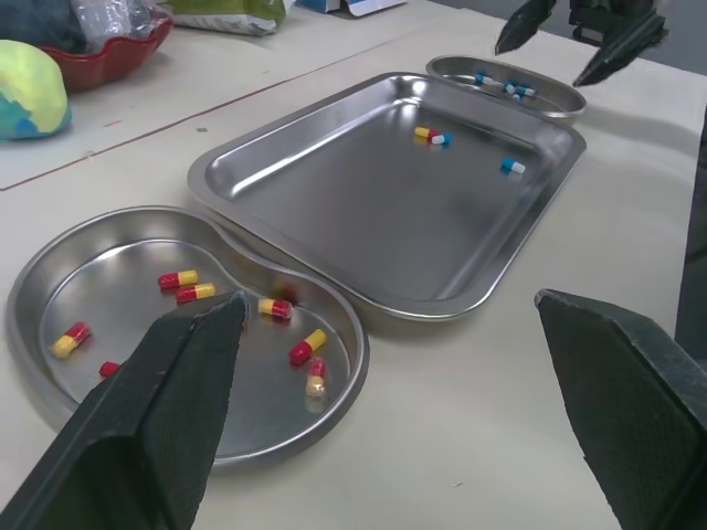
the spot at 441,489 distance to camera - 6.7 in
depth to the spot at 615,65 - 13.6 in
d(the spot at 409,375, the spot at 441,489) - 2.1 in
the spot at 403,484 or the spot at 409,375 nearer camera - the spot at 403,484
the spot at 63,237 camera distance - 8.9 in
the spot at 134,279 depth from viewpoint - 9.3 in
